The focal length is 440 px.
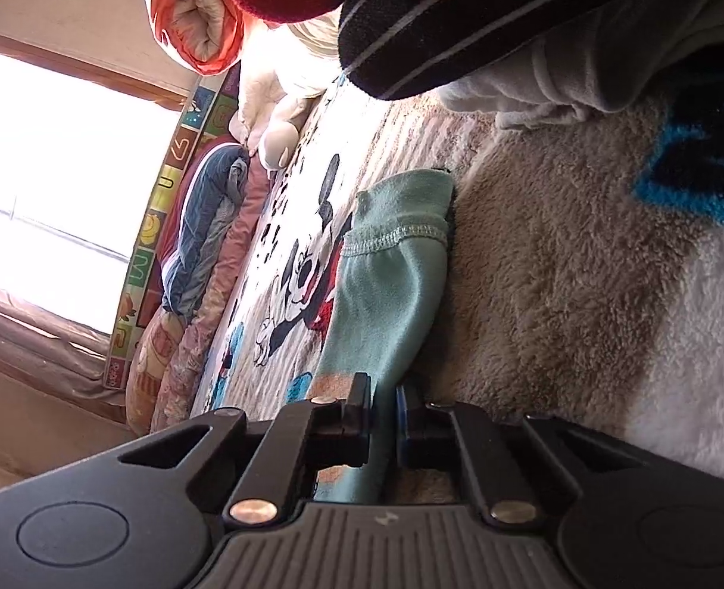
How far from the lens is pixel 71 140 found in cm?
150.6

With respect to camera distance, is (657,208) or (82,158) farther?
(82,158)

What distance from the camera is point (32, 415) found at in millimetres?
1849

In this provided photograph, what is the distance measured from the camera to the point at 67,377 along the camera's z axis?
1.693 meters

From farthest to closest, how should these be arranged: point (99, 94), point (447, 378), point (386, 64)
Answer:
point (99, 94) → point (447, 378) → point (386, 64)

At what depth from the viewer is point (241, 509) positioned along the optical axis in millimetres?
58

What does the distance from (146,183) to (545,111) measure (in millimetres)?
1853

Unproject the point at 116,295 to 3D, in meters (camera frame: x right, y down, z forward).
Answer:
(-1.092, 0.012, 1.766)

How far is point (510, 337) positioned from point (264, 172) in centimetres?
118.0

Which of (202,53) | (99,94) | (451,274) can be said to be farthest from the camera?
(99,94)

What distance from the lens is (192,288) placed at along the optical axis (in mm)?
1315

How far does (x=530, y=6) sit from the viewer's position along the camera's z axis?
6.4 cm

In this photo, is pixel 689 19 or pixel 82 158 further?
pixel 82 158

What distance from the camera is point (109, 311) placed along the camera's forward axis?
5.817 ft

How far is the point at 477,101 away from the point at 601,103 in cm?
4.2

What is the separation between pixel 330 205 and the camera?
0.389 meters

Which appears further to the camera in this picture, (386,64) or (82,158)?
(82,158)

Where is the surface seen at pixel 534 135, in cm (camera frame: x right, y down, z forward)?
(5.9, -5.5, 13.8)

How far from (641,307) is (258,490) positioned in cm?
8.1

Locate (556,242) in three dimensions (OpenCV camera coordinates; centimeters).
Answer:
(5.2, -1.4, 11.1)

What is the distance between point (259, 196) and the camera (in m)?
1.218

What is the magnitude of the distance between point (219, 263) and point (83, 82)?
1.080 meters

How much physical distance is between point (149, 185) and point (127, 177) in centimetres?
10.5
